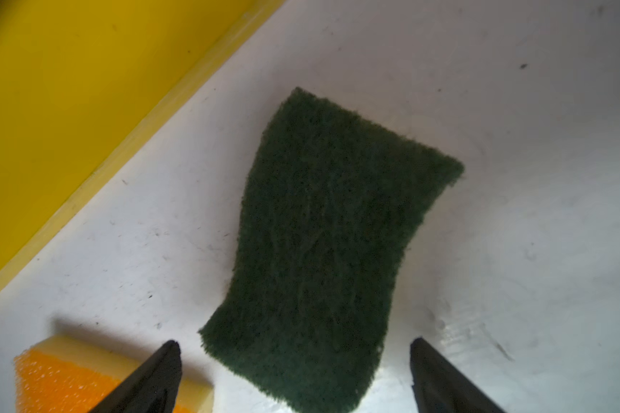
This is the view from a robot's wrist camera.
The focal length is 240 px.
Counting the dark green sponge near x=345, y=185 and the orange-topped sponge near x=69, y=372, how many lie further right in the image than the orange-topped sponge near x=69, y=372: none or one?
One
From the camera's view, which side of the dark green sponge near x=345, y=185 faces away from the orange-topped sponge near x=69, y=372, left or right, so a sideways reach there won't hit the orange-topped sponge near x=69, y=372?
Right
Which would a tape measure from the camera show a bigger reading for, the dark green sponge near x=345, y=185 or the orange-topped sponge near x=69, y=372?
The orange-topped sponge
